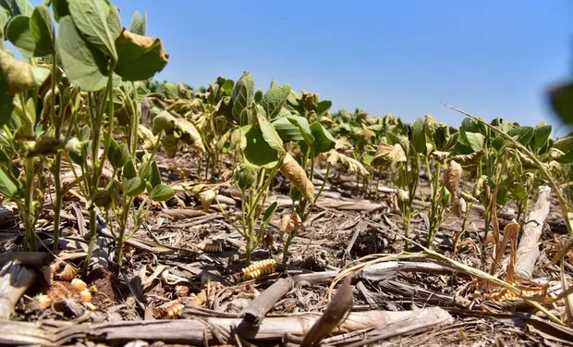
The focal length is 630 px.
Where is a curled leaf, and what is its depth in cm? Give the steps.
Pixel: (139, 56)
Endpoints: (115, 48), (166, 64)
Span in pixels = sqrt((166 - 115)**2 + (64 - 48)**2) = 53 px
Actual span ~ 4.9 cm
Depth = focal length * actual span / span in pixels = 630 * 4.9 / 53 = 58.2 cm
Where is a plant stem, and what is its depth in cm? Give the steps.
Pixel: (101, 161)
Endpoints: (86, 274), (112, 68)
Span in pixels = sqrt((112 - 86)**2 + (274 - 68)**2) = 208 px
Actual span ~ 20.5 cm
Depth = focal length * actual span / span in pixels = 630 * 20.5 / 208 = 62.1 cm
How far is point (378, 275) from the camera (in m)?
0.771
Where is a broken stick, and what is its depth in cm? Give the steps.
Pixel: (532, 234)
Endpoints: (521, 276), (545, 186)
Span in pixels = sqrt((545 - 521)**2 + (276 - 186)**2) = 93 px
Actual span ~ 14.9 cm
Depth = focal length * actual span / span in pixels = 630 * 14.9 / 93 = 100.9 cm
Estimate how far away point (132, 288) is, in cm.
70.1
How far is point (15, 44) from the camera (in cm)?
59.0
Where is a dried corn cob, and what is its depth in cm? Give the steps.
Pixel: (258, 269)
Endpoints: (240, 276), (275, 263)
Span in pixels = sqrt((275 - 240)**2 + (276 - 263)**2) = 37 px
Actual span ~ 4.5 cm
Depth = focal length * actual span / span in pixels = 630 * 4.5 / 37 = 76.6 cm
